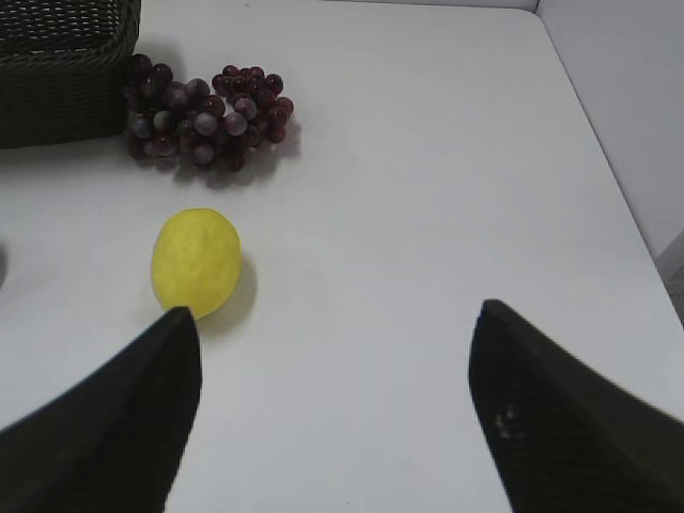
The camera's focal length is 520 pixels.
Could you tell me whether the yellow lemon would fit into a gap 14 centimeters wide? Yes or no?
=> yes
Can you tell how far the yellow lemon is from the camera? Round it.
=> about 33 centimeters
